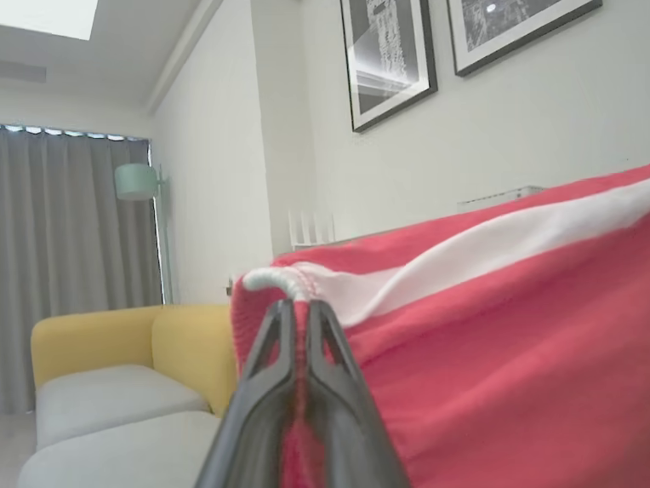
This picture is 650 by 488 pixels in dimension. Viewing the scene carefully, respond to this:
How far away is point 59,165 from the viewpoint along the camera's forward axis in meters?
3.067

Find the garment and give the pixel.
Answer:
(561, 364)

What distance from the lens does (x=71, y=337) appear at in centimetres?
225.6

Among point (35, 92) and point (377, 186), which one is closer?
point (377, 186)

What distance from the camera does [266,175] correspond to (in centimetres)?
186.5

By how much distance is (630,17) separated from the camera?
1033mm

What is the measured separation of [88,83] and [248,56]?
1760 mm

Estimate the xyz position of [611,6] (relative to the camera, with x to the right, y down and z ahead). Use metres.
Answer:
(0.690, -0.573, 1.066)

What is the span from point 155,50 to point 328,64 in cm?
146.1

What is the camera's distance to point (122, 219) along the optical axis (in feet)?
10.769

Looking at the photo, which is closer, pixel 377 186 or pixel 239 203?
pixel 377 186

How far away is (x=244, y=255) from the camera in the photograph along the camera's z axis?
2063mm

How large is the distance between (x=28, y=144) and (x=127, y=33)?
118.8 cm

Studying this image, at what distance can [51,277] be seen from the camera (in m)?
2.906

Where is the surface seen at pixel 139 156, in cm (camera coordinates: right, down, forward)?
(-154.8, -73.4, 344.8)

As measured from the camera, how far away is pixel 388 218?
5.386 ft

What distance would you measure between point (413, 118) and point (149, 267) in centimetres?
259.3
